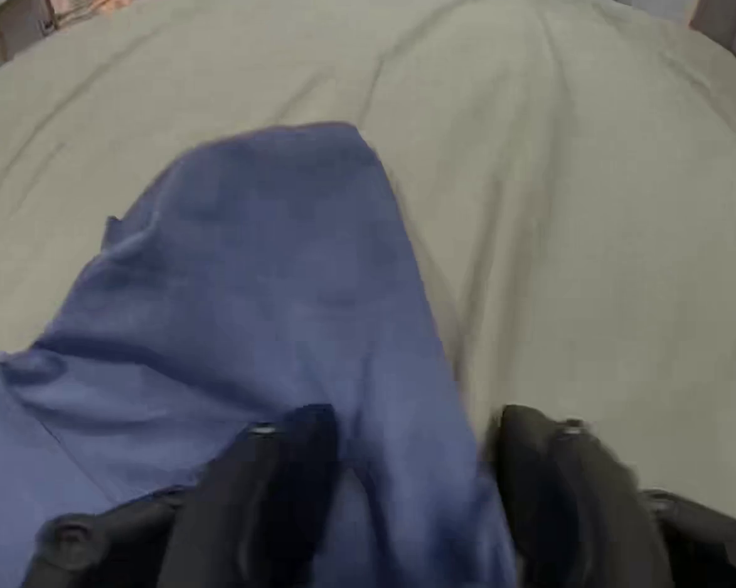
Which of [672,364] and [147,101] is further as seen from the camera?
[147,101]

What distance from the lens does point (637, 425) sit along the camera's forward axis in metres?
0.097

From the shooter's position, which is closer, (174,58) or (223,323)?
(223,323)

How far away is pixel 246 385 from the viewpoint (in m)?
0.109

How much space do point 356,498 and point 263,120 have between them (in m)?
0.197

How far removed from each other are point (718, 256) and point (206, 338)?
9.54 inches

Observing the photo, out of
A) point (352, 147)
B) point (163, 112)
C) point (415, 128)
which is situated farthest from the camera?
point (163, 112)

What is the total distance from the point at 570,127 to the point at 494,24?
0.637 feet

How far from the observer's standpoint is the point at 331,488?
0.323 ft

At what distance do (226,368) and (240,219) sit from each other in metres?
0.057

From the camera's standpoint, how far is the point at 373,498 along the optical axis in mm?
95

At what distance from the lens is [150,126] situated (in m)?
0.201

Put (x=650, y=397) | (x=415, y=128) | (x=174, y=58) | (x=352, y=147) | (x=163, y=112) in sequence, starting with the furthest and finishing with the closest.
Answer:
(x=174, y=58) > (x=163, y=112) > (x=415, y=128) > (x=352, y=147) > (x=650, y=397)

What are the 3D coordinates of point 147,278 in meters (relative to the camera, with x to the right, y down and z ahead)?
(-0.083, -0.004, 0.118)

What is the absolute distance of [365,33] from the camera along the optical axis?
255mm

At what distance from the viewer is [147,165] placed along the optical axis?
17.9 cm

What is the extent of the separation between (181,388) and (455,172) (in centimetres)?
14.8

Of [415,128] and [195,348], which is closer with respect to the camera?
[195,348]

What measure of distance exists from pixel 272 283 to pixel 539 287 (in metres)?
0.100

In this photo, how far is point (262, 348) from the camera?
0.372 ft

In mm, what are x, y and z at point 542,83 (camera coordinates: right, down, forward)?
(123, -152, 205)

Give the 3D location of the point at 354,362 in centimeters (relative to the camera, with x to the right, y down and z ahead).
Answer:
(-0.4, 2.1, 11.0)

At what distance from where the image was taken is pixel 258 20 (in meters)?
0.300
